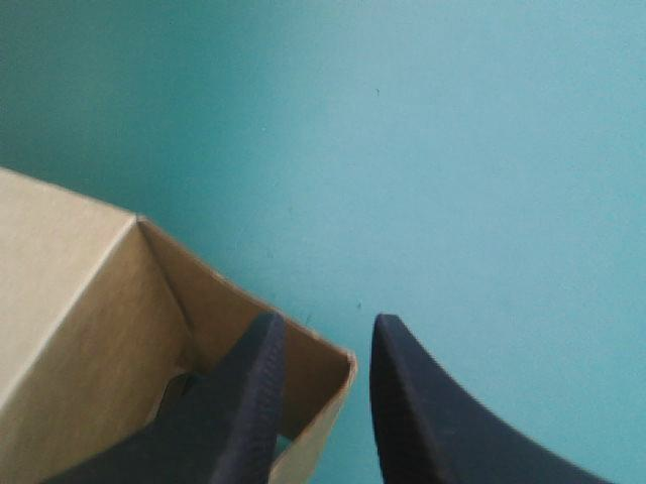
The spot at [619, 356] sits 35.5 cm from the camera.
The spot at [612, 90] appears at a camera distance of 41.5 cm.
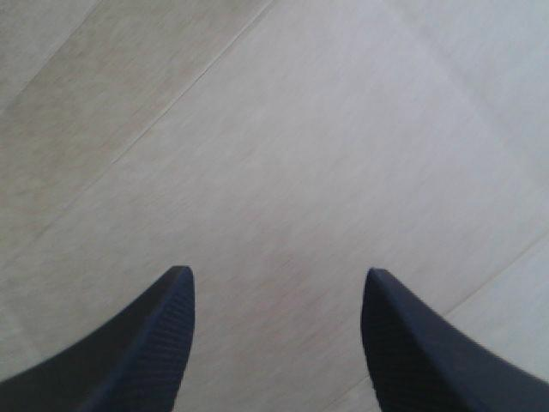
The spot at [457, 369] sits 7.3 cm from the camera.
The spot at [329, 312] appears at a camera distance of 25.2 cm.
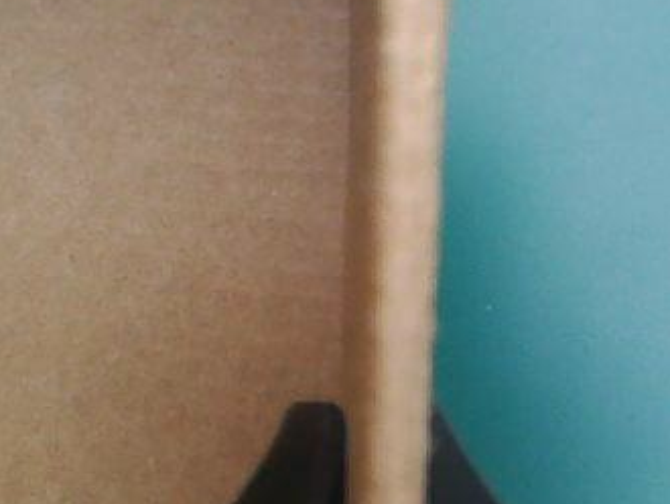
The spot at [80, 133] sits 16.0 cm from the camera.
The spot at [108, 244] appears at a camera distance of 16.2 cm.
